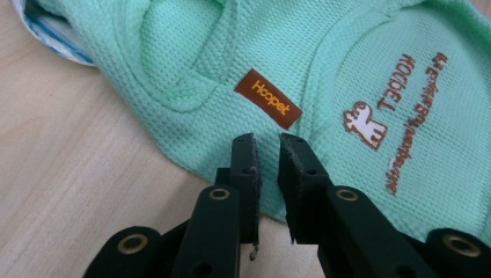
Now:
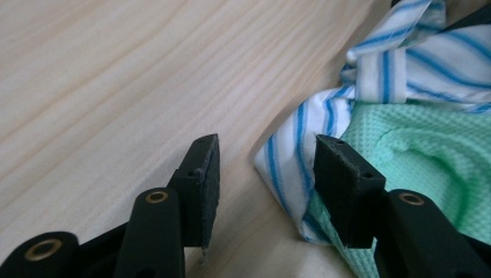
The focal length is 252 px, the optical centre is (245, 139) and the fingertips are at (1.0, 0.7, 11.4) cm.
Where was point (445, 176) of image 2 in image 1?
[213, 9]
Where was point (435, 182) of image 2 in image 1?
[205, 15]
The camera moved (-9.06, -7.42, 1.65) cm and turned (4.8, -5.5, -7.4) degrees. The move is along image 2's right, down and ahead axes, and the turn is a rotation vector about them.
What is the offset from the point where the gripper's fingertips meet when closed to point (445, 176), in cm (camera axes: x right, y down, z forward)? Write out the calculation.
In image 1: (213, 9)
Lens distortion: small
Without the rotation = (213, 9) rotated by (-4.8, 5.5, 7.4) degrees = (253, 34)
Disparity in x = 253 - 445 = -192 px
Pixels from centre = 253 - 245 = 8 px
Depth = (focal length × move right - pixels from centre × move ahead) / disparity = (252 × (-9.06) - 8 × 1.65) / (-192) = (-2283.12 - 13.2) / (-192) = -2296.32 / (-192) = 12.0 cm
Right of the camera = (x - centre x) × depth / focal length = (445 - 245) × 12.0 / 252 = 9.5 cm
Down from the camera = (y - centre y) × depth / focal length = (176 - 139) × 12.0 / 252 = 1.8 cm
Offset = (right, down, depth) - fingertips = (9.5, 1.8, 12.0) - (1.0, 0.7, 11.4) = (8.5, 1.1, 0.6) cm
If I closed now, would that point be between the fingertips? no
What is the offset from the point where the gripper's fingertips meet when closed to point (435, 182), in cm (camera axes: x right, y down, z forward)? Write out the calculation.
In image 1: (205, 15)
Lens distortion: small
Without the rotation = (205, 15) rotated by (-4.8, 5.5, 7.4) degrees = (245, 39)
Disparity in x = 245 - 435 = -190 px
Pixels from centre = 245 - 245 = 0 px
Depth = (focal length × move right - pixels from centre × move ahead) / disparity = (252 × (-9.06) - 0 × 1.65) / (-190) = (-2283.12 - 0) / (-190) = -2283.12 / (-190) = 12.0 cm
Right of the camera ≈ 9.2 cm
Down from the camera ≈ 2.1 cm
Offset = (right, down, depth) - fingertips = (9.2, 2.1, 12.0) - (1.0, 0.7, 11.4) = (8.2, 1.4, 0.6) cm
If I closed now, would that point be between the fingertips? no
